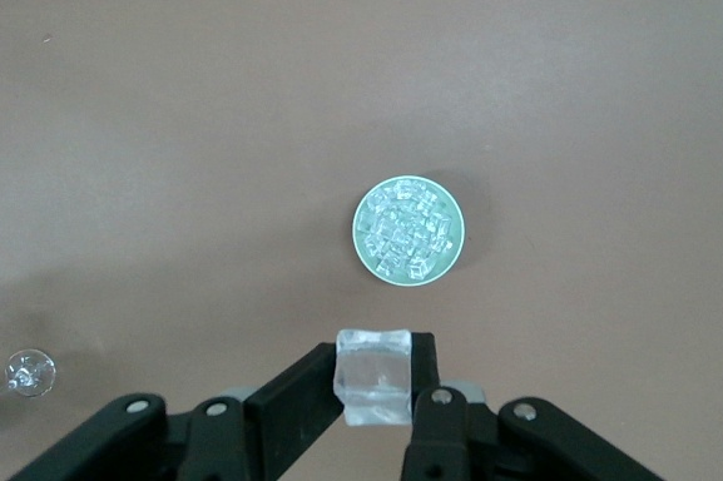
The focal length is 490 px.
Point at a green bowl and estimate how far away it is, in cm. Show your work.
Location: (409, 231)
Edges: (352, 231), (464, 231)
Size in the image = 464 - 352 = 112 px
Actual size ≈ 13.5 cm
Distance from the camera = focal length × actual size / size in the image = 490 × 13.5 / 112 = 59.1 cm
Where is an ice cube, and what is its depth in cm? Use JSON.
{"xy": [375, 376], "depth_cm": 13.5}
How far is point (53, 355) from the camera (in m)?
0.67
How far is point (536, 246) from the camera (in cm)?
62.9
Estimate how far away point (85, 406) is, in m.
0.68
